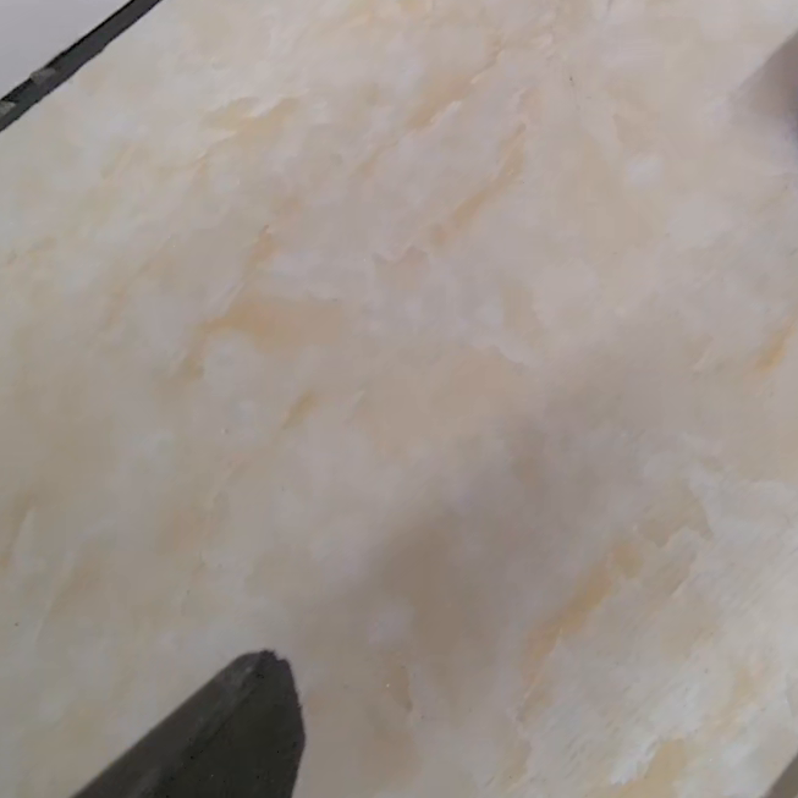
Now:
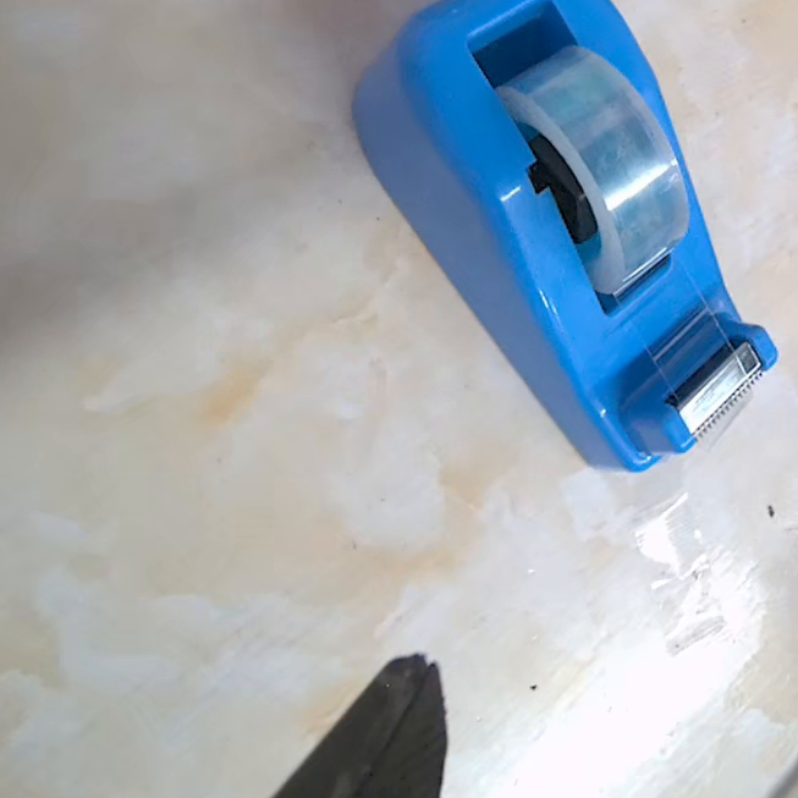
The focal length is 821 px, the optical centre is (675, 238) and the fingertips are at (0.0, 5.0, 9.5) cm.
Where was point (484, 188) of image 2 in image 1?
out of view
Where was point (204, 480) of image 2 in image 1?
[766, 407]
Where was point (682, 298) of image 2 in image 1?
out of view
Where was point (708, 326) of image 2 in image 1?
out of view
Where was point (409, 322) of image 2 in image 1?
out of view
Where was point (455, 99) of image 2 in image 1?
out of view
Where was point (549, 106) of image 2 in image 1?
out of view
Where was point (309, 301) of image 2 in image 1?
out of view
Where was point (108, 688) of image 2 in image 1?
[737, 540]
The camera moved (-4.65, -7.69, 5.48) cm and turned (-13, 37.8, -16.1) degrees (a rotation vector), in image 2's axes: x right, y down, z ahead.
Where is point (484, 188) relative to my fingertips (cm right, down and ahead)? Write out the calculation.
Same point in image 1: out of view, so can't triangulate
Depth by eye ≈ 17.5 cm
Right of the camera = (x - centre x) × depth / focal length = (484 - 675) × 17.5 / 821 = -4.1 cm
Down from the camera = (y - centre y) × depth / focal length = (188 - 238) × 17.5 / 821 = -1.1 cm
From the fingertips = (right, down, depth) - fingertips = (-4.1, -1.1, 17.5) - (0.0, 5.0, 9.5) = (-4.1, -6.1, 8.0) cm
Would closing now pinch that exact spot? no
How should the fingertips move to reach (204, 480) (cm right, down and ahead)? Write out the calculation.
Same point in image 1: (766, 407)
Lens distortion: small
Corrected for the turn = (766, 407) rotated by (13, -37.8, 16.1) degrees = (149, 161)
Parallax in y = 161 - 480 = -319 px
Pixels from centre = 161 - 238 = -77 px
Depth = (focal length × move down - pixels from centre × move ahead) / parallax = (821 × (-7.69) - (-77) × 5.48) / (-319) = (-6313.49 - (-421.96)) / (-319) = -5891.53 / (-319) = 18.5 cm
Right of the camera ≈ -10.6 cm
Down from the camera ≈ 5.1 cm
From the fingertips = (right, down, depth) - fingertips = (-10.6, 5.1, 18.5) - (0.0, 5.0, 9.5) = (-10.6, 0.1, 9.0) cm
Would closing now pinch that exact spot? no
